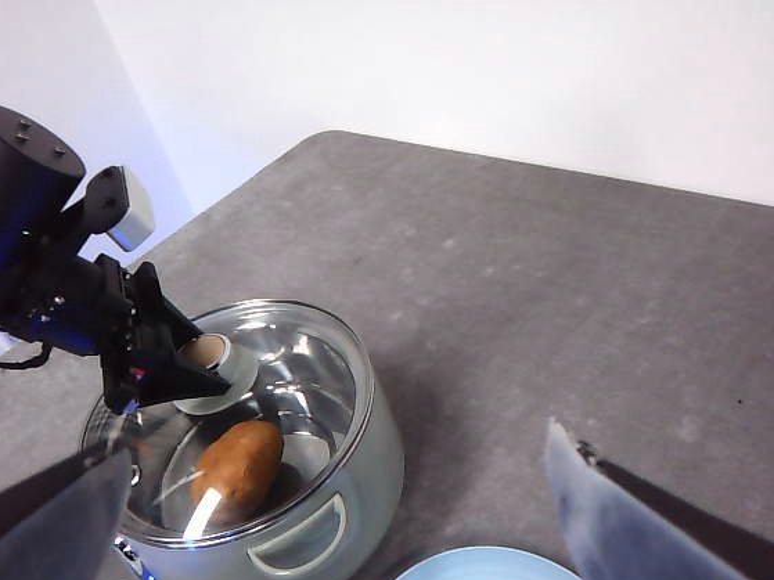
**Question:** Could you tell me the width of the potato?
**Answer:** The potato: about 2.4 in.

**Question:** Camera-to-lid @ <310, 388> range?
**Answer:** Approximately 23.0 in.

